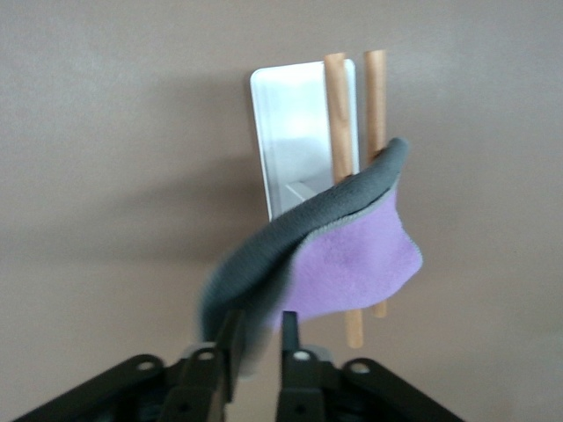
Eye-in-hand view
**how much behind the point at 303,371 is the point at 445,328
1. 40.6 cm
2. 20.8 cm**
1. 40.6 cm

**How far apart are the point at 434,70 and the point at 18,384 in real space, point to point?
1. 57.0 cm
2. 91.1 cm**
1. 57.0 cm

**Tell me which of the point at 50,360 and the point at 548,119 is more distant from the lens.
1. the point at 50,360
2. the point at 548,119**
2. the point at 548,119

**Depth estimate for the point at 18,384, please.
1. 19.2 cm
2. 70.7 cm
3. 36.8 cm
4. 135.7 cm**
3. 36.8 cm

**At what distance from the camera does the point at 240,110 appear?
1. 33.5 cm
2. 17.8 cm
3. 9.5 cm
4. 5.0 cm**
1. 33.5 cm

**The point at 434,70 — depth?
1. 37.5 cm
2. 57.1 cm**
1. 37.5 cm

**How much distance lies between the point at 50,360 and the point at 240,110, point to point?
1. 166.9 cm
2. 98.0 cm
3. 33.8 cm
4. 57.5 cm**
3. 33.8 cm

